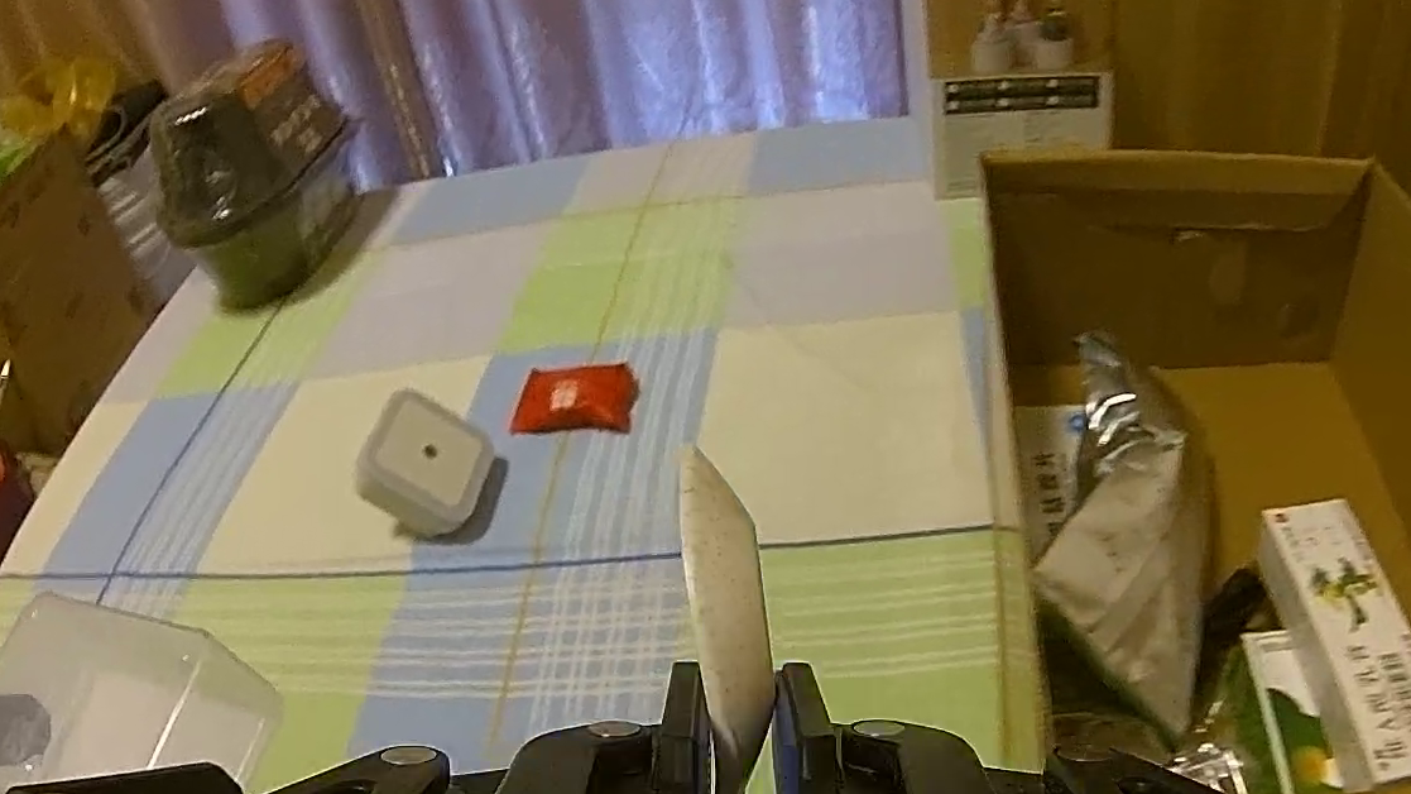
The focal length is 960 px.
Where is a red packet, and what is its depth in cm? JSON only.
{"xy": [564, 398], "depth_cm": 52.3}
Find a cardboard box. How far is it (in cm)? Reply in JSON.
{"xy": [1294, 295], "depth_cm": 44.2}
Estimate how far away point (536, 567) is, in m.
0.46
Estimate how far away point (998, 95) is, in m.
0.59
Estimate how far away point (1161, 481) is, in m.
0.31
